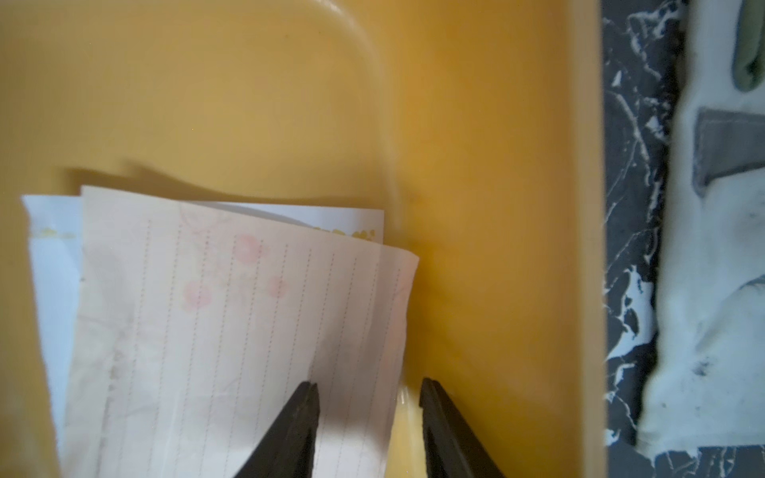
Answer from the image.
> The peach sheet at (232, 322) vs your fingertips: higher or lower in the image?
higher
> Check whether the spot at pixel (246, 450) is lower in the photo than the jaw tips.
yes
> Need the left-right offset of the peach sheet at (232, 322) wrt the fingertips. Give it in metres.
left by 0.046
